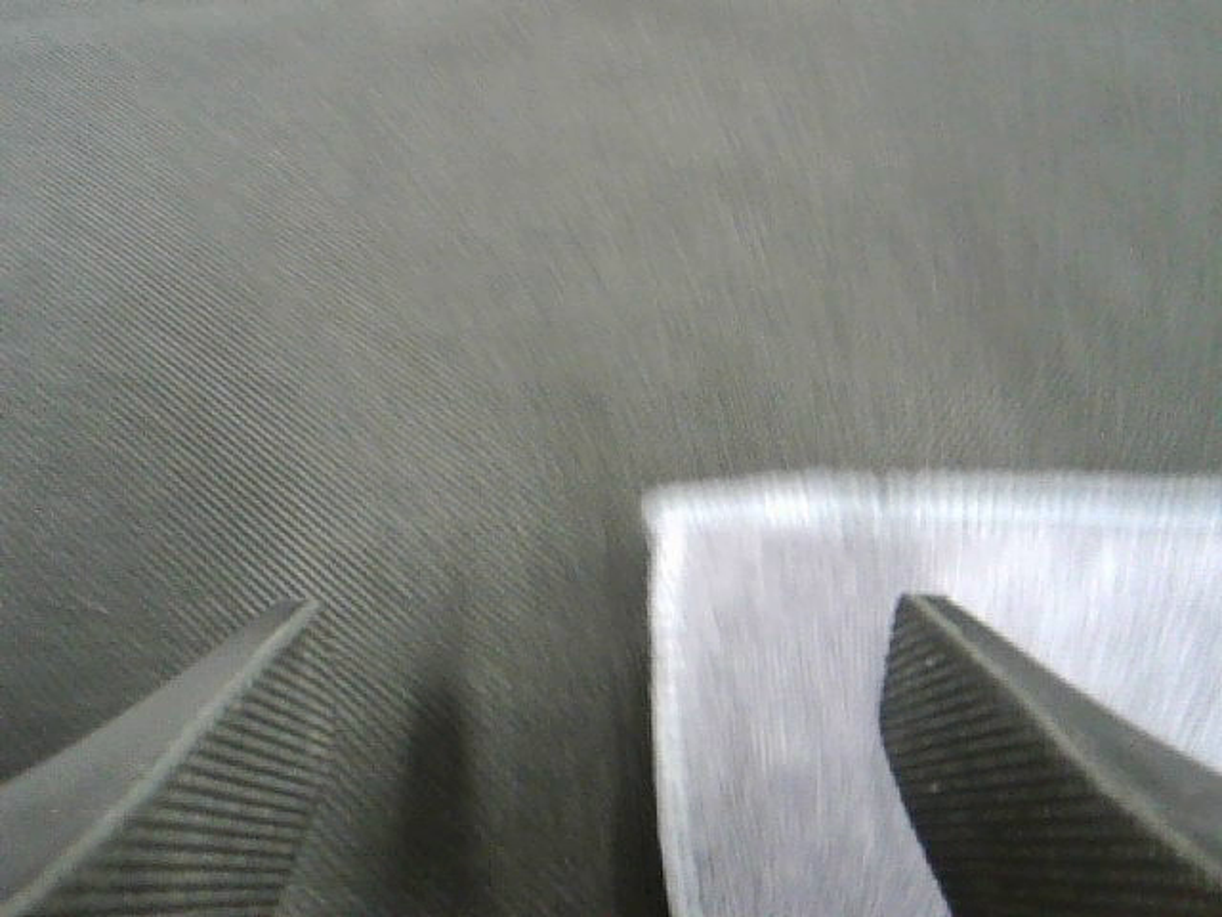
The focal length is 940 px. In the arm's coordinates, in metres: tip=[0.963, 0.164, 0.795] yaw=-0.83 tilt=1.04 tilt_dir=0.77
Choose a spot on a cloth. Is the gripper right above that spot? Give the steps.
Cloth: at (384, 287)
Spot straight below the gripper: (614, 816)
Offset right in the image ≈ -0.063 m
Offset up in the image ≈ 0.142 m
Image right, in the arm's axes = (cos(yaw), sin(yaw)) = (cos(-0.83), sin(-0.83)) = (0.675, -0.738)
Image up, in the arm's axes = (-sin(yaw), cos(yaw)) = (0.738, 0.675)
Move = offset right × image right + offset up × image up = -0.063 × (0.675, -0.738) + 0.142 × (0.738, 0.675) = (0.062, 0.142) m
Goal = tip + move = (0.963, 0.164) + (0.062, 0.142) = (1.025, 0.306) m
Length of the move = √(0.062² + 0.142²) = 0.155 m
Lined up (within 0.02 m)? 0.155 ≥ 0.02, so no
